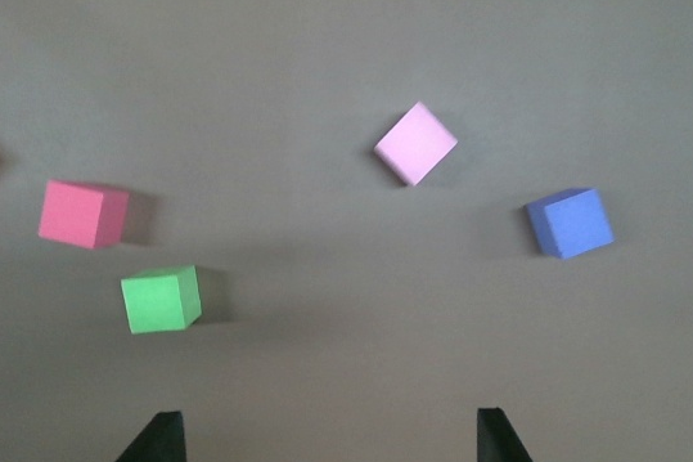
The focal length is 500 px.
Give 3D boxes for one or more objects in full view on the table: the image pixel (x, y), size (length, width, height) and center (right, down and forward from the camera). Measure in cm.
light pink cube: [91, 216], [6.9, 6.6, 5.8], [-28.3, -2.2, 55.5] cm
green cube: [166, 299], [6.7, 6.4, 6.4], [-20.0, 7.1, 56.0] cm
blue cube: [567, 223], [6.8, 6.8, 6.0], [24.0, -1.3, 54.1] cm

